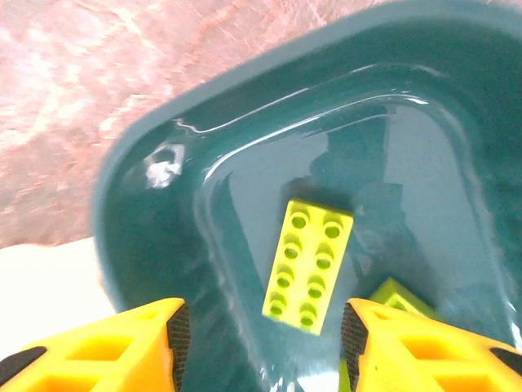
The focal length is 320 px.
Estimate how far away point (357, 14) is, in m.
0.084
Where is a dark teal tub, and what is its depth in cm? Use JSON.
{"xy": [147, 237], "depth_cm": 14.0}
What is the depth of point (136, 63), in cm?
17.6
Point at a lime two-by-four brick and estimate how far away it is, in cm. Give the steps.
Location: (308, 265)
Opposite edges: (274, 259), (338, 275)
Span in pixels = sqrt((338 - 274)**2 + (275 - 259)**2) = 66 px
Actual span ~ 3.2 cm
Depth = focal length * actual span / span in pixels = 320 * 3.2 / 66 = 15.5 cm
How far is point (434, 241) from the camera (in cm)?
14.6
